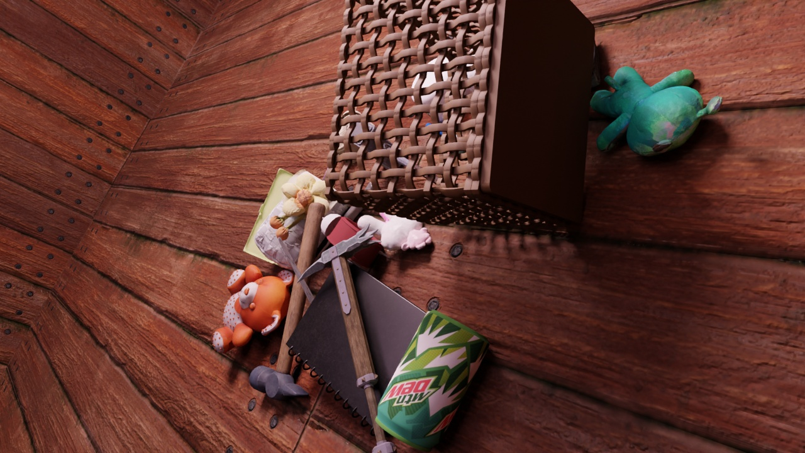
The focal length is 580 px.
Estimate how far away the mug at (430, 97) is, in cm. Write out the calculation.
Opposite edges: (475, 71), (425, 124)
Physical size ≈ 12.2 cm
Size in the image = √((475 - 425)² + (124 - 71)²) = 73 px
Distance = focal length · physical size / size in the image = 580 · 12.2 / 73 = 96.9 cm
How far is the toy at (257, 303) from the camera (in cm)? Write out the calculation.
Opposite edges: (250, 264), (224, 353)
Physical size ≈ 16.7 cm
Size in the image = √((250 - 224)² + (353 - 264)²) = 93 px
Distance = focal length · physical size / size in the image = 580 · 16.7 / 93 = 104.2 cm
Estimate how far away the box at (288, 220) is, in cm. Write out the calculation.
Opposite edges: (312, 174), (270, 262)
Physical size ≈ 19.3 cm
Size in the image = √((312 - 270)² + (262 - 174)²) = 98 px
Distance = focal length · physical size / size in the image = 580 · 19.3 / 98 = 114.2 cm
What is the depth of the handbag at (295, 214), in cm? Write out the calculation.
Opposite edges: (319, 177), (263, 255)
Physical size ≈ 17.1 cm
Size in the image = √((319 - 263)² + (255 - 177)²) = 96 px
Distance = focal length · physical size / size in the image = 580 · 17.1 / 96 = 103.3 cm
